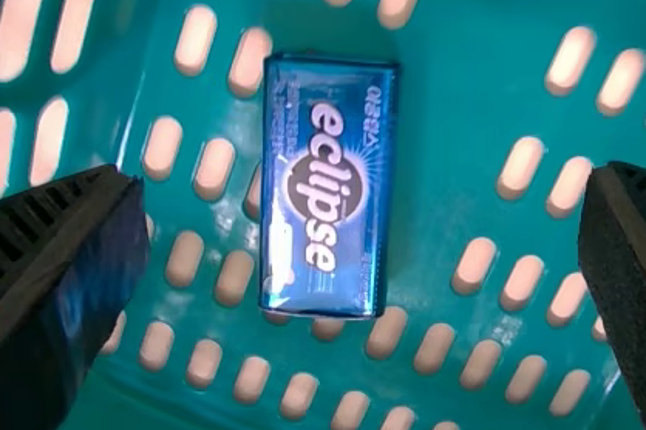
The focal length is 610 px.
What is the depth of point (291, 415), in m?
0.22
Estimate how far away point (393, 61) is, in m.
0.19
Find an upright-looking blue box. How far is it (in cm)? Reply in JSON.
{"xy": [331, 110], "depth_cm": 16.9}
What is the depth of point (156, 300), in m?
0.21
